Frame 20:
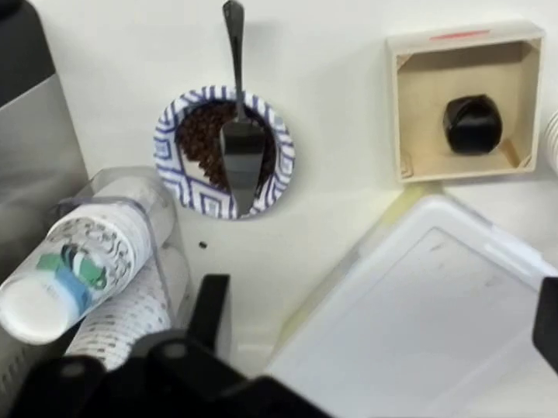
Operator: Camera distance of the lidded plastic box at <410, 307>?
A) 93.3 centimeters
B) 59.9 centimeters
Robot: B) 59.9 centimeters
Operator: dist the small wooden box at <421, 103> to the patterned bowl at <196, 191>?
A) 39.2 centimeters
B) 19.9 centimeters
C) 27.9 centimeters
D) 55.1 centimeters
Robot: C) 27.9 centimeters
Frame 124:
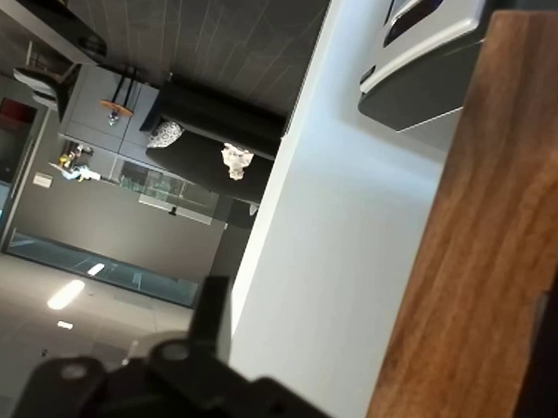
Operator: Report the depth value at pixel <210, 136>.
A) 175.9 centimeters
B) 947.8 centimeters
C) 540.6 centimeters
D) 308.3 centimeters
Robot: C) 540.6 centimeters
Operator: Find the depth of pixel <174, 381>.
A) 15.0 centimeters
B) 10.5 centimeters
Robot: B) 10.5 centimeters
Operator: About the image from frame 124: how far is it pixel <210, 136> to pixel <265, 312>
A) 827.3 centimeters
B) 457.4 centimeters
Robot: B) 457.4 centimeters
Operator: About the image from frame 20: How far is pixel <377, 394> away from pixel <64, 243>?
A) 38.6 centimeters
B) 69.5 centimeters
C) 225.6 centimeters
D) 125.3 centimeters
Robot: A) 38.6 centimeters
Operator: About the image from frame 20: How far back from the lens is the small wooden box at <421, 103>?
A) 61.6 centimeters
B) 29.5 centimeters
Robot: A) 61.6 centimeters
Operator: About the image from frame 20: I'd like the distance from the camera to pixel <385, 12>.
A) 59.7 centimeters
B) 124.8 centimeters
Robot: A) 59.7 centimeters
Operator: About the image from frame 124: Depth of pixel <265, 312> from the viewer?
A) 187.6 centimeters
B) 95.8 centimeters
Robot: B) 95.8 centimeters
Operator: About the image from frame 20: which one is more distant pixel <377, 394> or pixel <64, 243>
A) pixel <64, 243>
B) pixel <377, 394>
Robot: B) pixel <377, 394>
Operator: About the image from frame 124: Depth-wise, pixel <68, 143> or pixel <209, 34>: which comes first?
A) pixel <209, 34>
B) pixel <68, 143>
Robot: A) pixel <209, 34>
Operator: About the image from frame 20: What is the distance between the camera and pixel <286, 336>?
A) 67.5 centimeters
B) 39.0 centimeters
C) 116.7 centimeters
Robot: A) 67.5 centimeters
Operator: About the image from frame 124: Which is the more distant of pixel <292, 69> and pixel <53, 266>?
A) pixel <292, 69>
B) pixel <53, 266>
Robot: B) pixel <53, 266>
